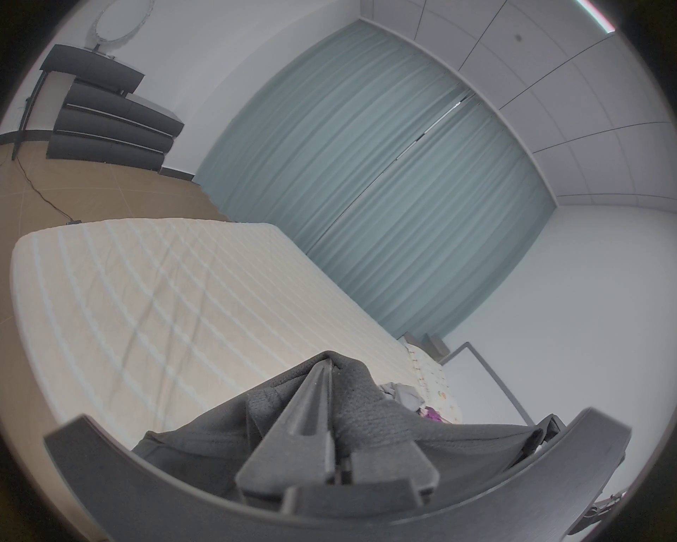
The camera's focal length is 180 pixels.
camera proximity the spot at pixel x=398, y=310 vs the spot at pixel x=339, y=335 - The spot at pixel x=339, y=335
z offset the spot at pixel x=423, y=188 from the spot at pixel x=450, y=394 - 45 centimeters
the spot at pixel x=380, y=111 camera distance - 134 centimeters
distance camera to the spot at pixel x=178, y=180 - 147 centimeters
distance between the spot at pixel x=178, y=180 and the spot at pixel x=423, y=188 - 252 centimeters
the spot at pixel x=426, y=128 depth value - 134 centimeters
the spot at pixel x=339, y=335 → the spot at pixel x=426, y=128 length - 189 centimeters
